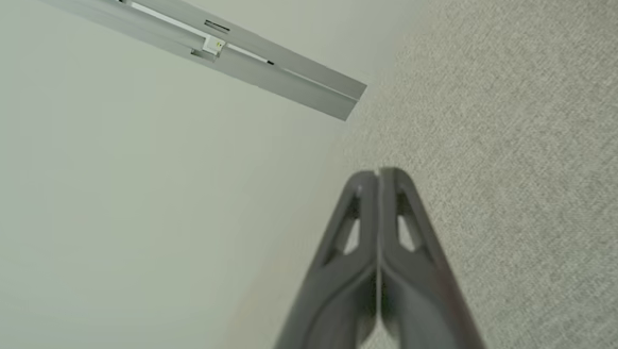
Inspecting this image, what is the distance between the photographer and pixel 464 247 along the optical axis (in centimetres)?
23.7

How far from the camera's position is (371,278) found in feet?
0.259

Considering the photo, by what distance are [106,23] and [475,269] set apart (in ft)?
2.287

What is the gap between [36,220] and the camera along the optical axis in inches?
38.27

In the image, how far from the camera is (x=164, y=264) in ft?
3.408

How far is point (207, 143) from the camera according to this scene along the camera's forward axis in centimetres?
88.4

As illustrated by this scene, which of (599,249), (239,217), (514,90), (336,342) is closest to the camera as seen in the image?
(336,342)

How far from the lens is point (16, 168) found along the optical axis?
0.906 m

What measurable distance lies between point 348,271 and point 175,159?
0.854 meters

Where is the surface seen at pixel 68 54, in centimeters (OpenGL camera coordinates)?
(-35.1, 17.6, -79.4)

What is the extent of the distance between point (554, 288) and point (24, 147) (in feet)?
2.911

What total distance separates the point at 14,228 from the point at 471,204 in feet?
3.120

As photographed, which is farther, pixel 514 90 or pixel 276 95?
pixel 276 95

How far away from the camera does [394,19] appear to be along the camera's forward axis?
2.479 feet

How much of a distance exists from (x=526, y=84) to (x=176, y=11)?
2.049 feet

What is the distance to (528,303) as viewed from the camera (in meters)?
0.194

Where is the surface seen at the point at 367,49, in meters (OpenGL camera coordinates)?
(0.091, 0.189, -0.788)

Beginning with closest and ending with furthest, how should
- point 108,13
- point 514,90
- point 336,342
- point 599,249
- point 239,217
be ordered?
point 336,342, point 599,249, point 514,90, point 108,13, point 239,217

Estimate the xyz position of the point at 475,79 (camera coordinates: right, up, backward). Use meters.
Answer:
(0.090, 0.051, -0.276)

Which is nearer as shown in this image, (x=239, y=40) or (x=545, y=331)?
(x=545, y=331)

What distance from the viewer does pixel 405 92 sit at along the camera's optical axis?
14.06 inches

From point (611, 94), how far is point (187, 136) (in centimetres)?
75.6

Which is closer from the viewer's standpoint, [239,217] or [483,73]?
[483,73]
